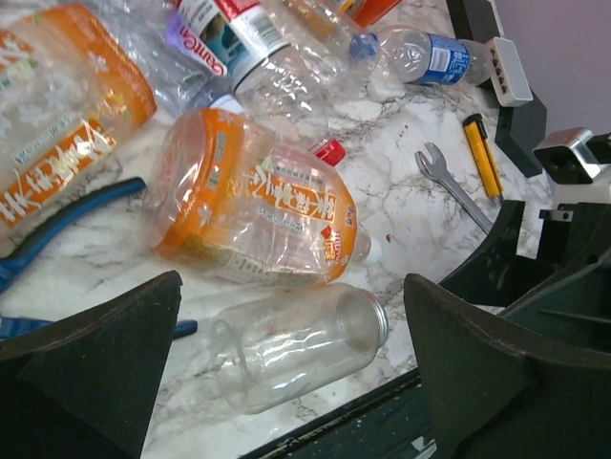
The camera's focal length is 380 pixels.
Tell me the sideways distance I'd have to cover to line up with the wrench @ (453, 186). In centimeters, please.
19.9 to the right
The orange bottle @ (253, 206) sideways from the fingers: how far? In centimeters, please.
3.0 to the left
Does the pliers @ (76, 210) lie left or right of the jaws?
left
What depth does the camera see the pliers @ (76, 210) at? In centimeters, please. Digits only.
23.2
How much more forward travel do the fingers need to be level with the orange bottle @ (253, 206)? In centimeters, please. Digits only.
9.3
